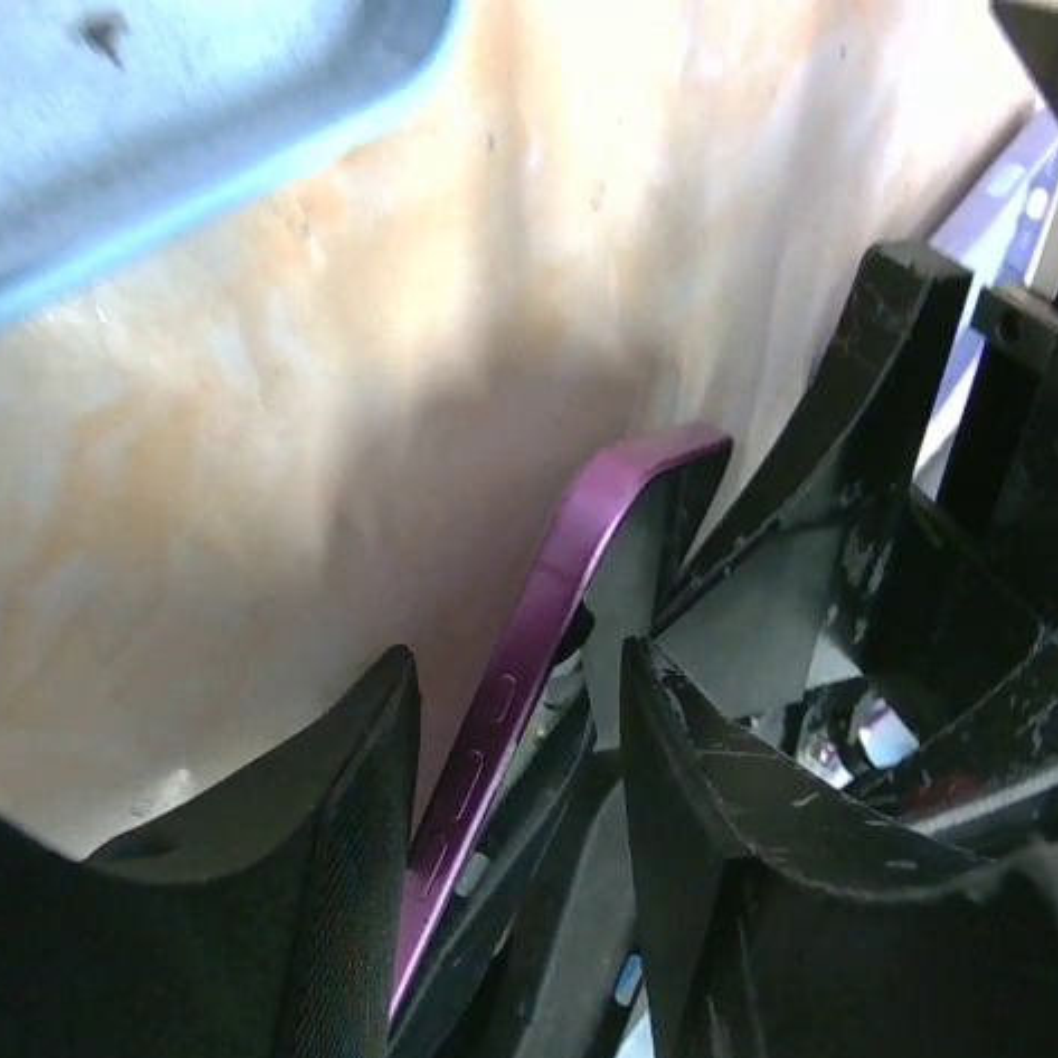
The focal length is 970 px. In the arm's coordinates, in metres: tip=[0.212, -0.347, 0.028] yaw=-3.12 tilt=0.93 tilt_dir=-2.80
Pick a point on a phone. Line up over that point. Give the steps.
Phone: at (636, 486)
Going straight down, the gripper lands at: (443, 618)
Offset right in the image: about 0.031 m
Offset up in the image: about 0.015 m
Image right, in the arm's axes = (cos(yaw), sin(yaw)) = (cos(-3.12), sin(-3.12)) = (-1.000, -0.022)
Image up, in the arm's axes = (-sin(yaw), cos(yaw)) = (0.022, -1.000)
Move = offset right * image right + offset up * image up = 0.031 * (-1.000, -0.022) + 0.015 * (0.022, -1.000) = (-0.031, -0.016) m
New position = tip + move = (0.212, -0.347) + (-0.031, -0.016) = (0.181, -0.363) m
Length of the move = sqrt((-0.031)^2 + (-0.016)^2) = 0.035 m
Lined up already (within 0.02 m)? 0.035 >= 0.02, so no
